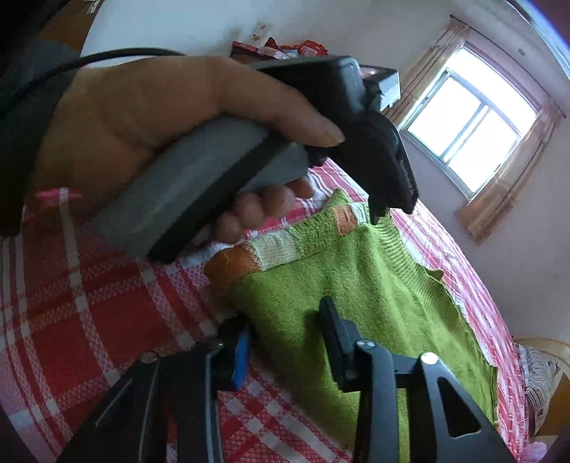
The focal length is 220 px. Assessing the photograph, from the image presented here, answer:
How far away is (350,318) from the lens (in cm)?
12.6

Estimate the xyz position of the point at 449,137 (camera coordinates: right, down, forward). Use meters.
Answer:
(1.527, -1.003, 1.432)

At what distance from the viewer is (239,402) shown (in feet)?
0.25

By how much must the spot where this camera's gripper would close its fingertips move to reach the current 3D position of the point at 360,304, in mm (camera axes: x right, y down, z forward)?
(48, 4, 8)

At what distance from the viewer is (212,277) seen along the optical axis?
0.10 metres

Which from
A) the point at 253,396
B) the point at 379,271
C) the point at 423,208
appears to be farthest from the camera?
the point at 423,208

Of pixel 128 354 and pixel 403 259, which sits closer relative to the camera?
pixel 128 354

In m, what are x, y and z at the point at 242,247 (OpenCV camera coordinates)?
(-0.022, 0.001, 0.109)

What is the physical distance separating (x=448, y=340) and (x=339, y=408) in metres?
0.19

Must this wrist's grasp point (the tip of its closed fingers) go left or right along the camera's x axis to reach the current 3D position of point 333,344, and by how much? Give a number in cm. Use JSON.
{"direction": "right", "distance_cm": 1.9}

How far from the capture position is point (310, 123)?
0.08 meters

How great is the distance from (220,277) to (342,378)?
0.231 ft

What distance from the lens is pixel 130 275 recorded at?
0.271 feet

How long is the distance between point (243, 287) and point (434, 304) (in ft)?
0.79

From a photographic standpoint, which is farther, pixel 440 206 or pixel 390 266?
pixel 440 206

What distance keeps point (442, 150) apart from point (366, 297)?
7.127 ft

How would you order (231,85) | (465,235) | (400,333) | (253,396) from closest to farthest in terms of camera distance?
(231,85) < (253,396) < (400,333) < (465,235)

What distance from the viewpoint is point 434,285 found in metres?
0.24

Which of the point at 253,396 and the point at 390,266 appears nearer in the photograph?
the point at 253,396

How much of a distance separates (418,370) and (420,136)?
2253 millimetres

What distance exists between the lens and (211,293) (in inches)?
4.05

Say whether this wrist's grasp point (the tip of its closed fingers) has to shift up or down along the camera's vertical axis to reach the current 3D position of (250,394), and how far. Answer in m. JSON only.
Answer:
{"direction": "down", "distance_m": 0.031}

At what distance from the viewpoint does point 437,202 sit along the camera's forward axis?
1.62 meters

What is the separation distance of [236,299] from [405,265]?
0.677ft

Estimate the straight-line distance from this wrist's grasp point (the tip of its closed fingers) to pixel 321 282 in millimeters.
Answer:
24

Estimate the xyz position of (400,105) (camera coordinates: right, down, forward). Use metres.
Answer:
(1.036, -1.266, 1.488)

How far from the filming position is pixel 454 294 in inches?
12.98
